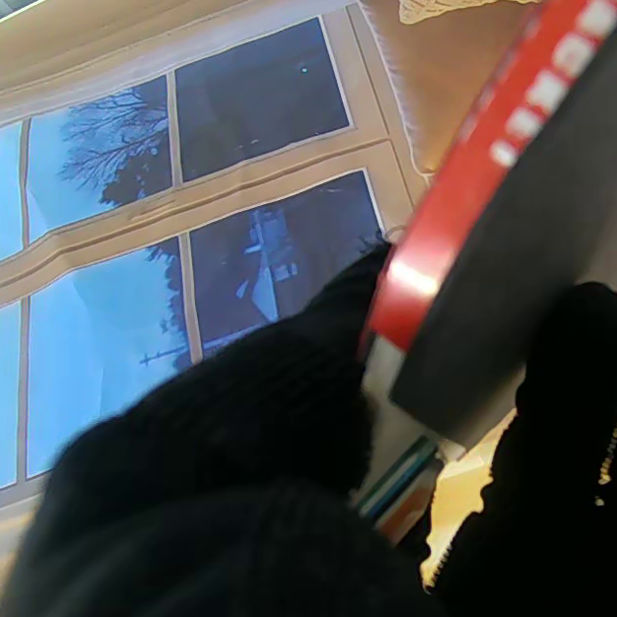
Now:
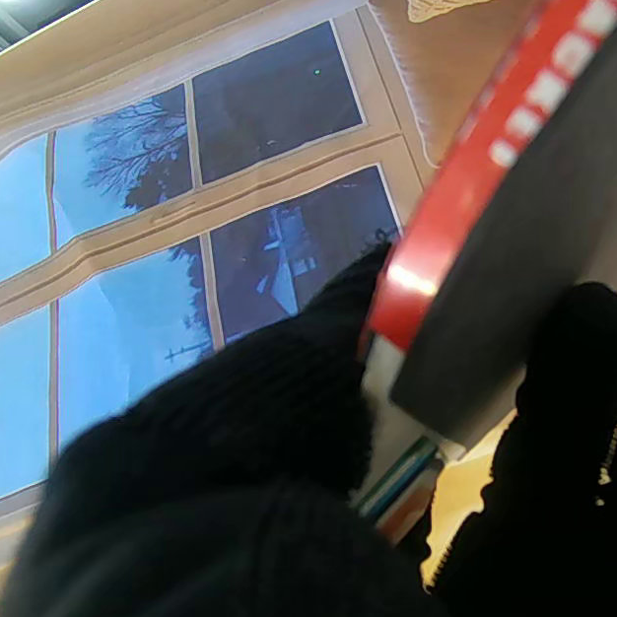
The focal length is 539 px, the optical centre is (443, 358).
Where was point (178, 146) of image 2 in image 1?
[159, 141]
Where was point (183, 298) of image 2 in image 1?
[160, 300]
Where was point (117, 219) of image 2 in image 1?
[93, 214]
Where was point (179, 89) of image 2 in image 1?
[161, 80]
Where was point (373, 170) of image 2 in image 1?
[358, 175]
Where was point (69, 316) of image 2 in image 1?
[40, 315]
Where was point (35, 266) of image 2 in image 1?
[6, 260]
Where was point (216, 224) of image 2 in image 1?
[196, 224]
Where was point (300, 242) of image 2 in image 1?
[282, 247]
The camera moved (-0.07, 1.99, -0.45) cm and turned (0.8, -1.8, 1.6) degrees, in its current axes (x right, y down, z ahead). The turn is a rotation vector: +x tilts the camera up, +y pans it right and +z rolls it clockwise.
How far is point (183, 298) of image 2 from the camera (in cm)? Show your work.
Same point in image 1: (160, 300)
Lens distortion: small
Corrected for the turn = (160, 300) rotated by (-0.8, 1.8, -1.6) degrees = (180, 316)
Disparity in y = 316 − 298 = 18 px
Pixels from centre = 316 − 358 = -42 px
Depth = (focal length × move down − pixels from centre × move ahead) ÷ disparity = (539 × 1.99 − (-42) × (-0.45)) ÷ 18 = (1072.61 − 18.9) ÷ 18 = 1053.71 ÷ 18 = 58.5 cm
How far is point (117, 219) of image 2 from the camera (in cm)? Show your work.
Same point in image 1: (93, 214)
Lens distortion: small
Corrected for the turn = (93, 214) rotated by (-0.8, 1.8, -1.6) degrees = (114, 234)
Disparity in y = 234 − 219 = 15 px
Pixels from centre = 234 − 358 = -124 px
Depth = (focal length × move down − pixels from centre × move ahead) ÷ disparity = (539 × 1.99 − (-124) × (-0.45)) ÷ 15 = (1072.61 − 55.8) ÷ 15 = 1016.81 ÷ 15 = 67.8 cm
